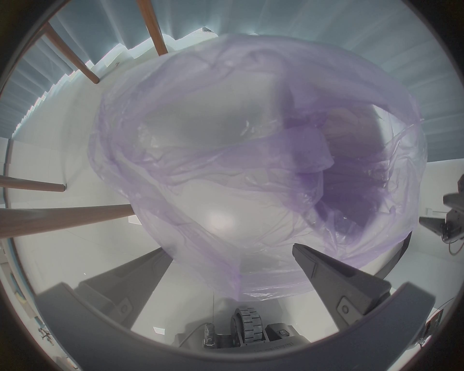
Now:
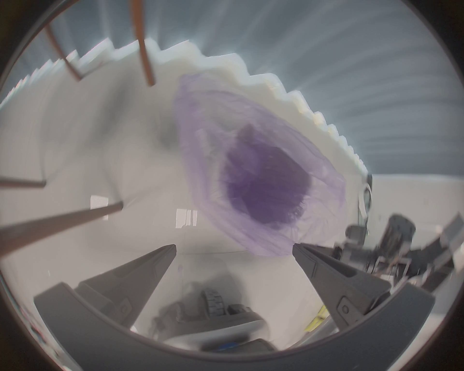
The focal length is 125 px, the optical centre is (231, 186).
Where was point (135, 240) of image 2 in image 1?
[157, 247]
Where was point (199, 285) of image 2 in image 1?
[233, 302]
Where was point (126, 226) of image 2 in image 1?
[147, 230]
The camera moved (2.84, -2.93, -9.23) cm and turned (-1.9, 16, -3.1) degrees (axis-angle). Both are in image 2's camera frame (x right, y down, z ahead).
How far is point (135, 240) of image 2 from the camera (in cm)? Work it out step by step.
Same point in image 1: (157, 247)
Lens distortion: too large to triangulate
Depth by eye ≈ 31.2 cm
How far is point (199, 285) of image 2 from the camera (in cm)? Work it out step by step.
Same point in image 1: (233, 302)
Lens distortion: too large to triangulate
Depth by eye ≈ 40.2 cm
